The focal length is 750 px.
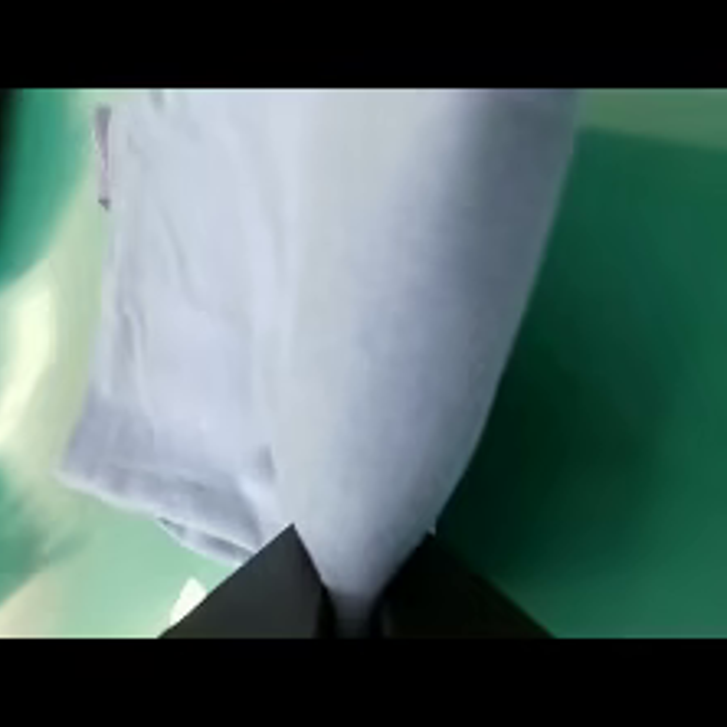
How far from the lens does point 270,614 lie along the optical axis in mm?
108

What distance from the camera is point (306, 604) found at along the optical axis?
0.374 ft

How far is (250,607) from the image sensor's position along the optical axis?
0.109m

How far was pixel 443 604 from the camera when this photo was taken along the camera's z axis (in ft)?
0.372
